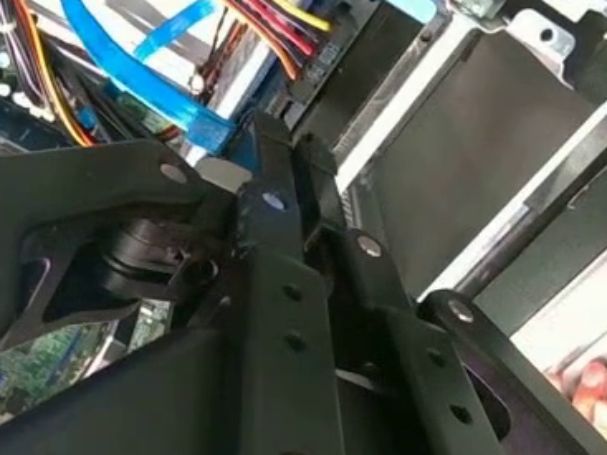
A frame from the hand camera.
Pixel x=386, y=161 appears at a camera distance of 34 cm.
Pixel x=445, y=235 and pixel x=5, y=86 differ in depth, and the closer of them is pixel x=445, y=235.
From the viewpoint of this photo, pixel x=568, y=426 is 11 cm away.
